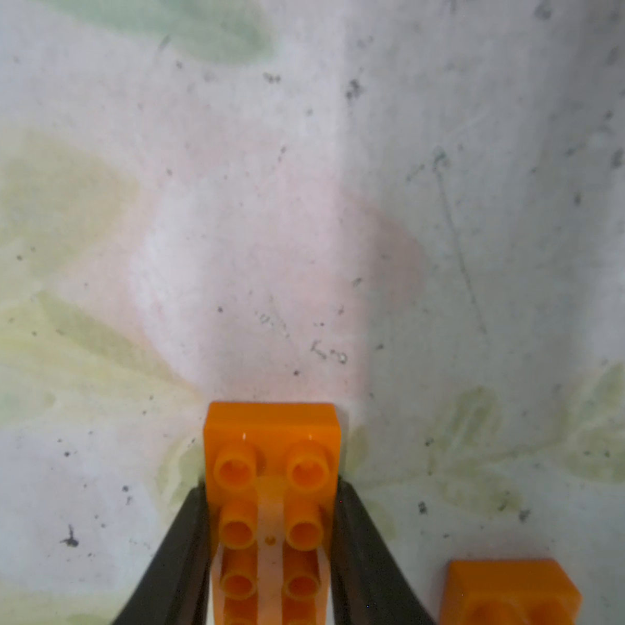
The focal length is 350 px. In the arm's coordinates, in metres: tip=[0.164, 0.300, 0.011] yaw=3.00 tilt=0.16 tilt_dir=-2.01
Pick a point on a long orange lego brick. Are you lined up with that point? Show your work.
Long orange lego brick: at (272, 427)
Going straight down, the gripper lands at: (266, 505)
Gap right in the picture ≈ 0.001 m
Gap up in the picture ≈ 0.027 m
Picture right, in the arm's axes = (cos(yaw), sin(yaw)) = (cos(3.00), sin(3.00)) = (-0.990, 0.141)
Picture up, in the arm's axes = (-sin(yaw), cos(yaw)) = (-0.141, -0.990)
Move = gap right × picture right + gap up × picture up = 0.001 × (-0.990, 0.141) + 0.027 × (-0.141, -0.990) = (-0.005, -0.027) m
Goal = tip + move = (0.164, 0.300) + (-0.005, -0.027) = (0.159, 0.273) m
Length of the move = √((-0.005)² + (-0.027)²) = 0.027 m
Lined up (within 0.02 m)? 0.027 ≥ 0.02, so no
